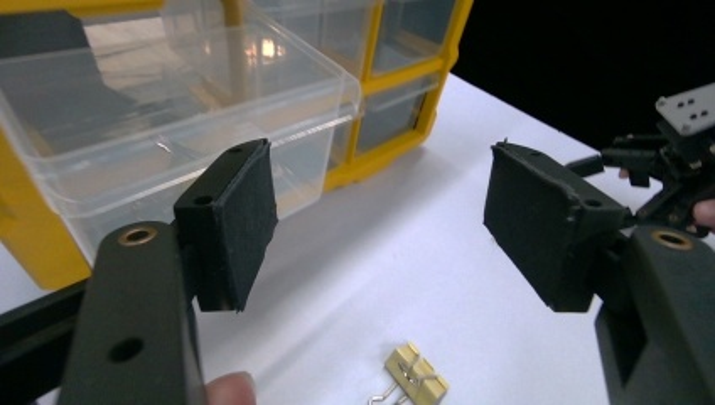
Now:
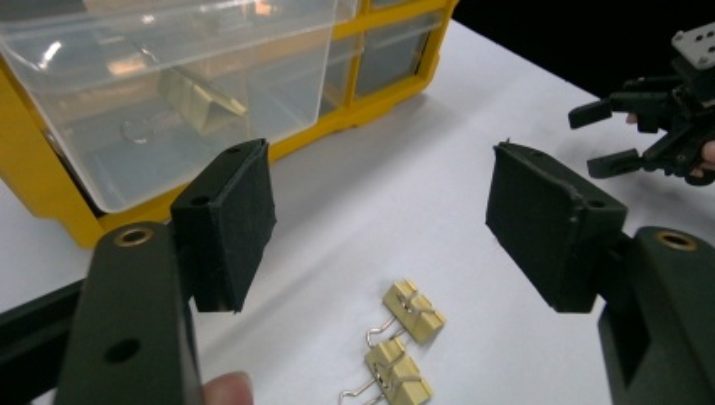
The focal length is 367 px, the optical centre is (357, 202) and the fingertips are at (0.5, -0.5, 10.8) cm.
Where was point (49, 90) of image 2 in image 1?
[81, 214]
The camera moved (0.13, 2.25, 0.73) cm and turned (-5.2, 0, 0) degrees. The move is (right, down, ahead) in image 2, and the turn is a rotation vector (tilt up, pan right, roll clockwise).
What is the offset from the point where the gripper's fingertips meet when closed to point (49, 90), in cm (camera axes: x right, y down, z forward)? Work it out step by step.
In image 1: (81, 214)
Lens distortion: small
With the camera's turn undone = (81, 214) rotated by (5.2, 0, 0) degrees = (81, 181)
Shift in y = 181 - 90 = 91 px
Pixels from centre = 181 - 202 = -21 px
Depth = (focal length * move down - pixels from centre * move ahead) / shift = (367 * 2.25 - (-21) * 0.73) / 91 = (825.75 - (-15.33)) / 91 = 841.08 / 91 = 9.2 cm
Right of the camera = (x - centre x) * depth / focal length = (49 - 357) * 9.2 / 367 = -7.7 cm
Down from the camera = (y - centre y) * depth / focal length = (90 - 202) * 9.2 / 367 = -2.8 cm
Offset = (right, down, depth) - fingertips = (-7.7, -2.8, 9.2) - (0.5, -0.5, 10.8) = (-8.2, -2.3, -1.6) cm
If I closed now, would that point be between the fingertips? no
